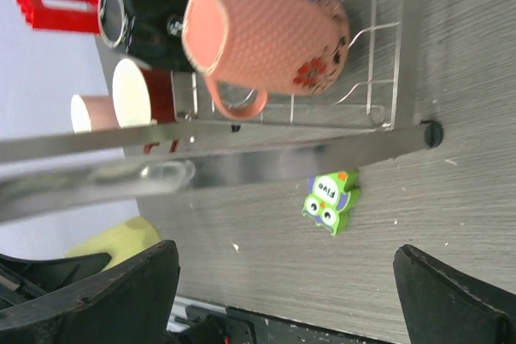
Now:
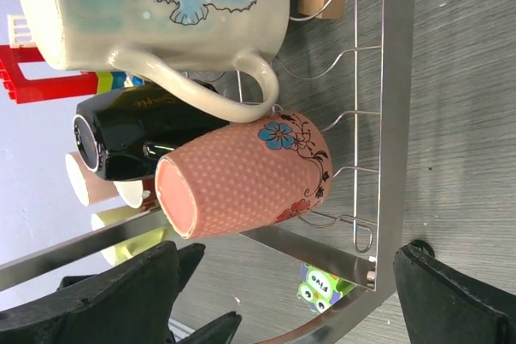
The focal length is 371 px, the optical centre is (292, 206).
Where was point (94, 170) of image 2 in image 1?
[115, 44]
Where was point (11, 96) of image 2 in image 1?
[28, 21]
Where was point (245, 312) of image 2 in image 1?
[243, 259]
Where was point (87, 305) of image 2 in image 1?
on the gripper
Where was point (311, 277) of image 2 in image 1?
[318, 186]
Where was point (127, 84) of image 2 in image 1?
hidden
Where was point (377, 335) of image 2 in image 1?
[383, 241]
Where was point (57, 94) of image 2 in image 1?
[72, 26]
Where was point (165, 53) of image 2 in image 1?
out of view
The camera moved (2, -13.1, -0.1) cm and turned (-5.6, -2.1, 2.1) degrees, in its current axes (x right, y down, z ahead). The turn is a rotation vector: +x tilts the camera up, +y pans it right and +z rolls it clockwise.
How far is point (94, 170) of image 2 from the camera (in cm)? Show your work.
In image 1: (115, 44)
Lens distortion: small
With the camera's turn undone = (115, 44) rotated by (5.6, 2.1, -2.1) degrees = (117, 9)
Shift in y = 9 - 170 = -161 px
Pixels from centre = 9 - 206 = -197 px
Depth = (focal length × move down - pixels from centre × move ahead) / shift = (371 × (-13.1) - (-197) × (-0.1)) / (-161) = (-4860.1 - 19.7) / (-161) = -4879.8 / (-161) = 30.3 cm
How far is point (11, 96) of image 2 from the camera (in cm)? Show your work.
In image 1: (28, 21)
Lens distortion: small
With the camera's turn undone = (28, 21) rotated by (5.6, 2.1, -2.1) degrees = (27, -11)
Shift in y = -11 - 96 = -107 px
Pixels from centre = -11 - 206 = -217 px
Depth = (focal length × move down - pixels from centre × move ahead) / shift = (371 × (-13.1) - (-217) × (-0.1)) / (-107) = (-4860.1 - 21.7) / (-107) = -4881.8 / (-107) = 45.6 cm
